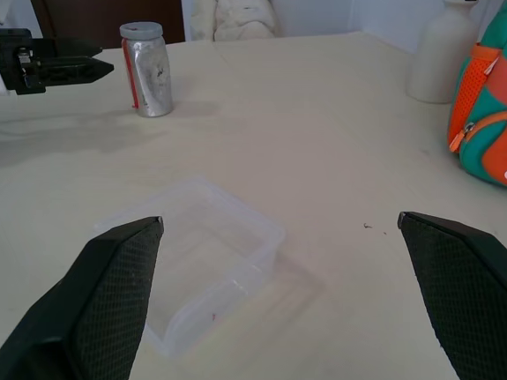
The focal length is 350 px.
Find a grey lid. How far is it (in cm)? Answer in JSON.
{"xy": [139, 31], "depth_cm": 40.6}
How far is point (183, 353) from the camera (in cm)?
22.0
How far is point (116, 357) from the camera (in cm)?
6.9
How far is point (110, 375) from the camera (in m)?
0.066
